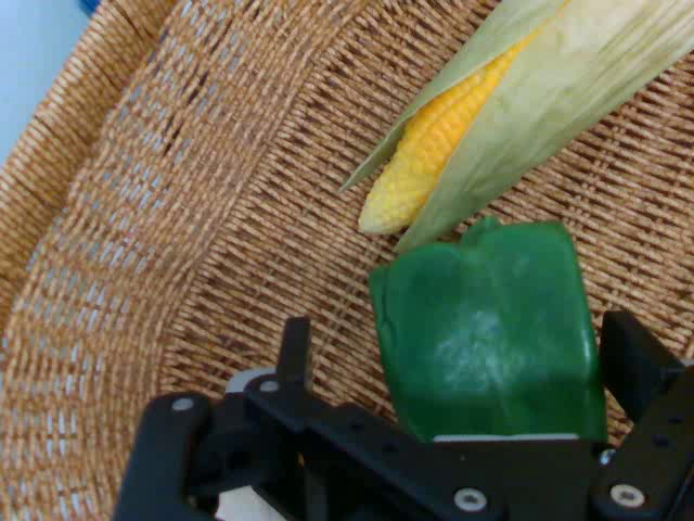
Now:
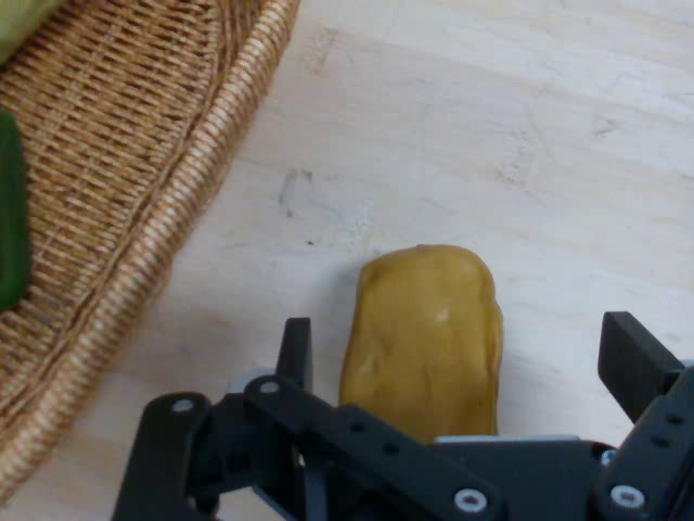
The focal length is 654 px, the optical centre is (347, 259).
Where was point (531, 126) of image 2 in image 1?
out of view
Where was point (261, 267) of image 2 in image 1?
out of view
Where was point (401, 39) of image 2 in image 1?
out of view
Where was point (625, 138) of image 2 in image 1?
out of view
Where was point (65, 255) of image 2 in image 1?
hidden
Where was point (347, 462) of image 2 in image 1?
on the gripper
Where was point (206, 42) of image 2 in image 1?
out of view
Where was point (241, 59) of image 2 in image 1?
out of view
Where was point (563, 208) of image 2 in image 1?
out of view
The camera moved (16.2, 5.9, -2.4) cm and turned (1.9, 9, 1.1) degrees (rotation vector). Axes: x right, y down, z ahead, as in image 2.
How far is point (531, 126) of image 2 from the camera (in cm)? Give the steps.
Same point in image 1: out of view, so can't triangulate
Depth by eye ~ 27.7 cm
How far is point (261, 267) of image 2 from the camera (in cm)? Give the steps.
Same point in image 1: out of view, so can't triangulate
Depth by eye ~ 26.3 cm
